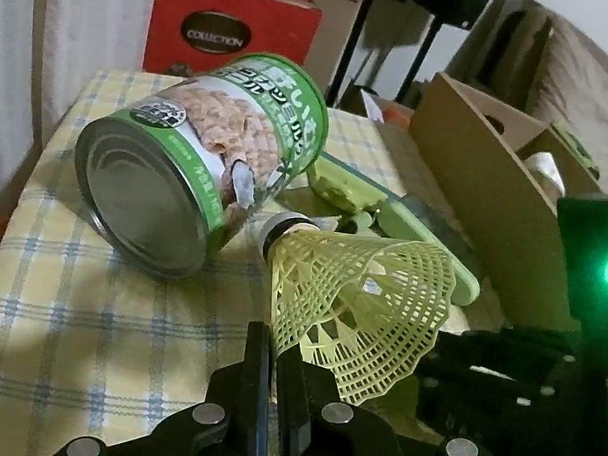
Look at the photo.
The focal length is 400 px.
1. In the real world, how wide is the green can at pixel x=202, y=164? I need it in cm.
8.6 centimetres wide.
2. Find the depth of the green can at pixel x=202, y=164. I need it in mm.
Somewhere near 180 millimetres.
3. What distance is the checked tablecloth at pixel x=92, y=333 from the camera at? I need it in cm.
19.5 centimetres, roughly.
